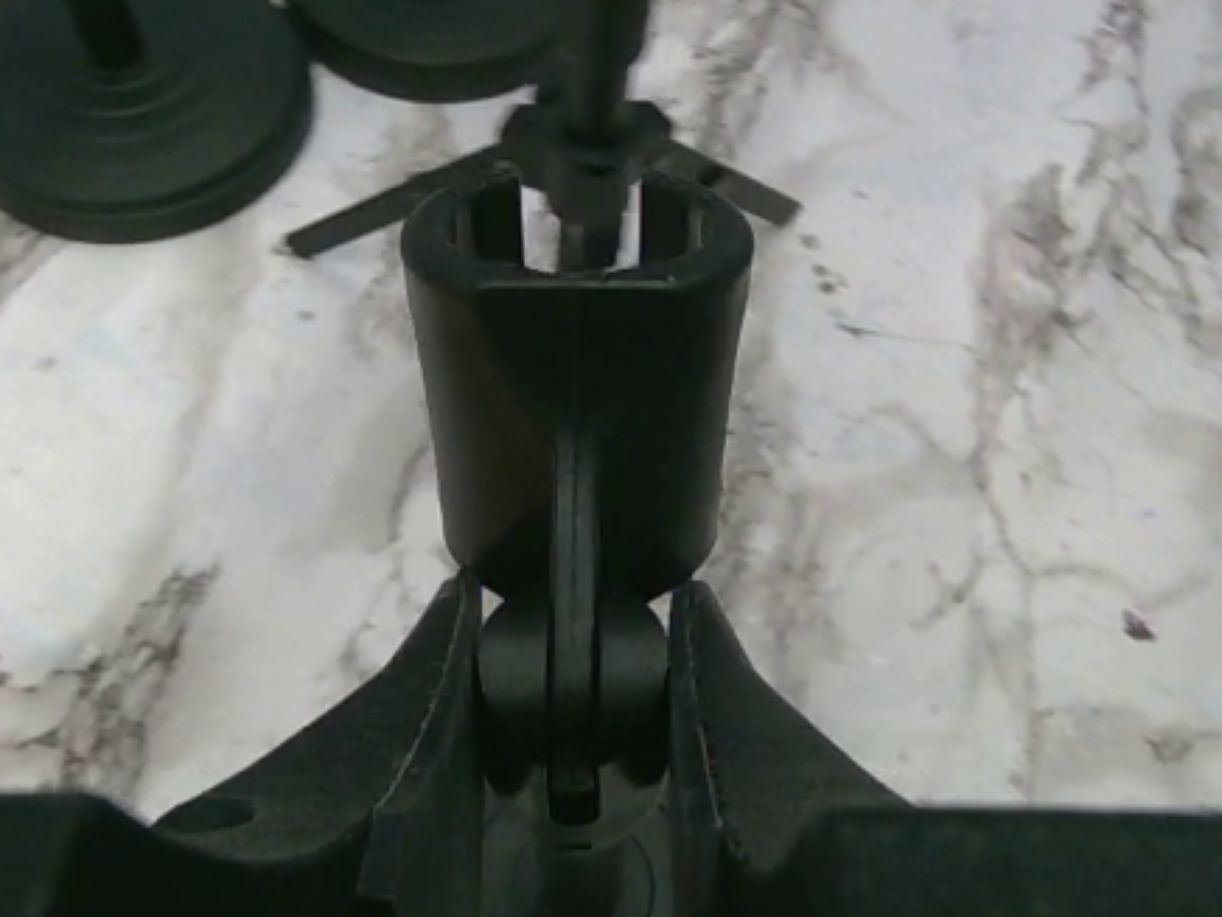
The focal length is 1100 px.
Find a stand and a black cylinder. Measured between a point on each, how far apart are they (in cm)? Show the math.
Stand: pixel (127, 91), depth ≈ 33.3 cm
Black cylinder: pixel (618, 357), depth ≈ 11.8 cm
Gap in the image plane ≈ 18.5 cm
Depth gap = 33.3 − 11.8 = 21.5 cm
Distance = √(gap in the image plane² + depth gap²) = √(18.5² + 21.5²) = 28.4 cm
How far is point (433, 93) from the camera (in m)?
0.367
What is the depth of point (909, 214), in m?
0.371
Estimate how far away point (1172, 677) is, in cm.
30.8
